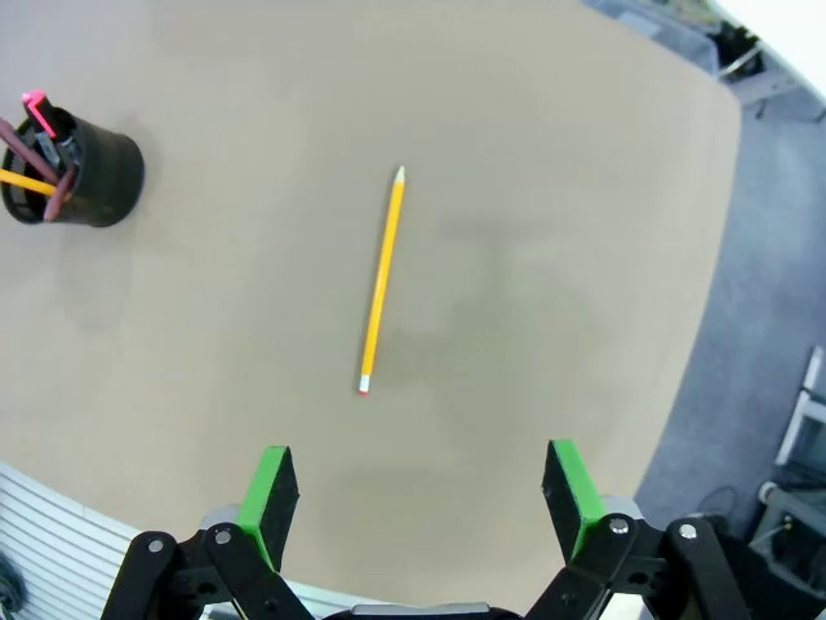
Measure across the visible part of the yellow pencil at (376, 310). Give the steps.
True span: about 18.2 cm
Endpoints: (362, 394), (402, 165)
Span in pixels = sqrt((402 - 362)^2 + (394 - 165)^2) = 232 px
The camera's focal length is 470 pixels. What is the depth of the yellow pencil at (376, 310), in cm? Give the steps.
Depth = focal length * true span / span in pixels = 470 * 18.2 / 232 = 36.9 cm
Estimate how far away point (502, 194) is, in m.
0.362
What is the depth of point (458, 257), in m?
0.366
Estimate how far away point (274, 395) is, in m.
0.369
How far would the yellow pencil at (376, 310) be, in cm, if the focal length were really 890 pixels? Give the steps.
Depth = focal length * true span / span in pixels = 890 * 18.2 / 232 = 69.8 cm
